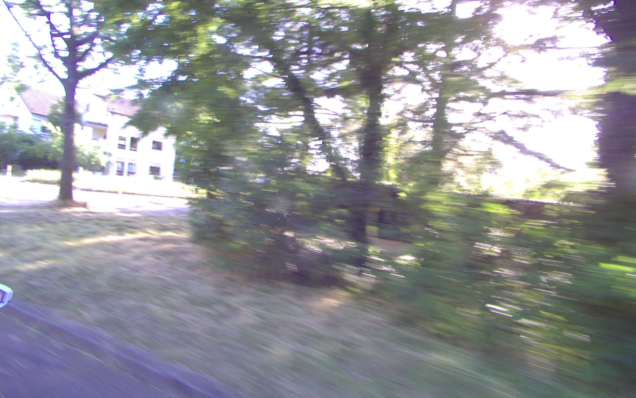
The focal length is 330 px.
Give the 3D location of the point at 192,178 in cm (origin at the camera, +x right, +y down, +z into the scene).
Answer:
(-193, -43, 498)

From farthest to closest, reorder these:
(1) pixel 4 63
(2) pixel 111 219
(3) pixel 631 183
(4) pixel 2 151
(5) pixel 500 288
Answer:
(4) pixel 2 151 → (1) pixel 4 63 → (2) pixel 111 219 → (3) pixel 631 183 → (5) pixel 500 288

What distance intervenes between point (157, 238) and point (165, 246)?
685mm

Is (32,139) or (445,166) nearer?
(445,166)

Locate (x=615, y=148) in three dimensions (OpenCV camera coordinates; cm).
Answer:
(392, -75, 432)

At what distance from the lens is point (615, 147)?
4335 millimetres

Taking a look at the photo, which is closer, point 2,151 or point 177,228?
point 177,228

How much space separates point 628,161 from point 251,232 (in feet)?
16.2

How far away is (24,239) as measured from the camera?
5709 mm

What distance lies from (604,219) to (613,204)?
0.29 meters

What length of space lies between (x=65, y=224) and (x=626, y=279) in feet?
31.4

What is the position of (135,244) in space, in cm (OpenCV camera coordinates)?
(-340, 65, 605)

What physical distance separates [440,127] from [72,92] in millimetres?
10528

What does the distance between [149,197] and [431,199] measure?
22.1 metres

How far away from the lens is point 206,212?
492cm

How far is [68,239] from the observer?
6078 millimetres

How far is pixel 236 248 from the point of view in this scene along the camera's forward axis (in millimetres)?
4588

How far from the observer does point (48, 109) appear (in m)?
42.7

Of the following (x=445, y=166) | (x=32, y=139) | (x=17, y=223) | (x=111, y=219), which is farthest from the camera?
(x=32, y=139)

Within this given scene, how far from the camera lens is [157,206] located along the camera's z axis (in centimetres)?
1528

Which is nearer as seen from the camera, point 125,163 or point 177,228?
point 177,228

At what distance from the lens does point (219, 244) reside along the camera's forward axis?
4.71 metres

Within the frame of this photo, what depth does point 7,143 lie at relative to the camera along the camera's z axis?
28760 millimetres
